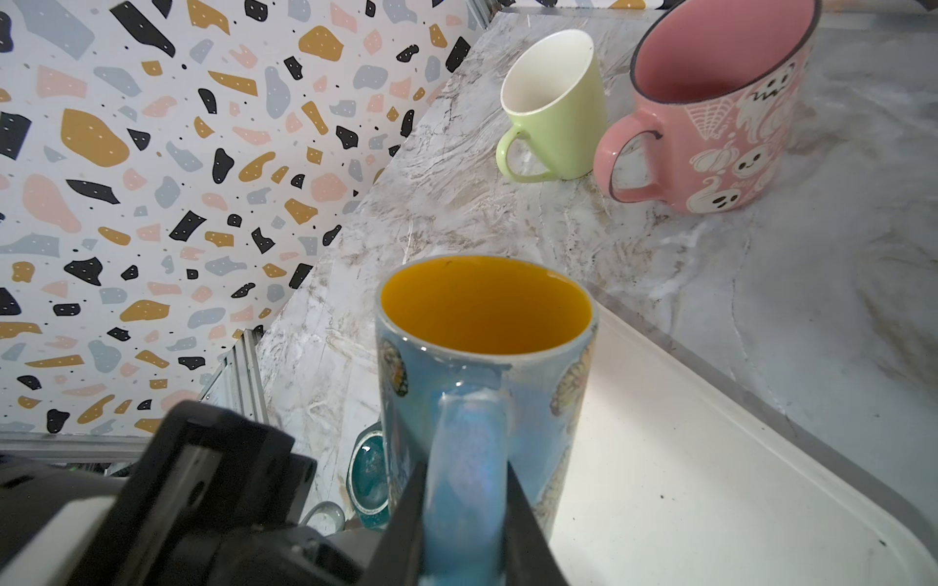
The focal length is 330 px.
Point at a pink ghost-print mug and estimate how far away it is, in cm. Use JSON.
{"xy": [721, 102], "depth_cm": 17.8}
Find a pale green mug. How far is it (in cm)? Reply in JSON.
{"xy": [559, 102], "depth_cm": 26.2}
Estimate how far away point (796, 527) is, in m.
0.18
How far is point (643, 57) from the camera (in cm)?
21.8
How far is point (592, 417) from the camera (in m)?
0.26
